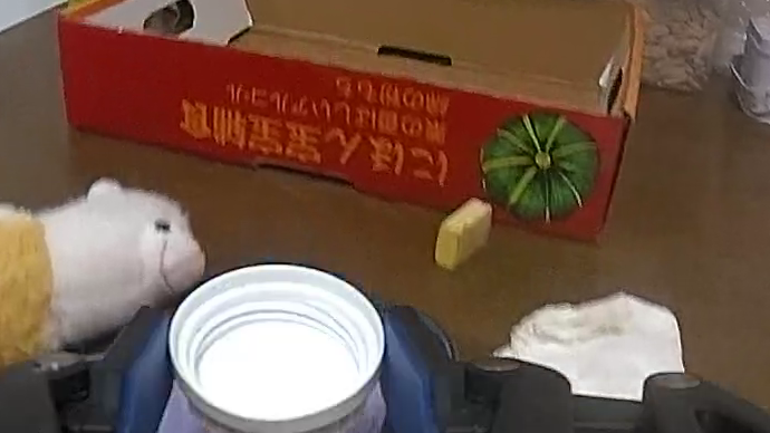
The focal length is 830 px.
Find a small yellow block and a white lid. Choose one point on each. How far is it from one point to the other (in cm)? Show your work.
Small yellow block: pixel (463, 230), depth ~ 36.9 cm
White lid: pixel (277, 350), depth ~ 13.9 cm
Gap in the image plane ~ 8.5 cm
Depth gap = 36.9 - 13.9 = 23.0 cm
Distance = sqrt(gap in the image plane**2 + depth gap**2) = sqrt(8.5**2 + 23.0**2) = 24.5 cm
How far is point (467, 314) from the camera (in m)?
0.346
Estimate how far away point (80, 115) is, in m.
0.502
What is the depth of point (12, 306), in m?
0.278
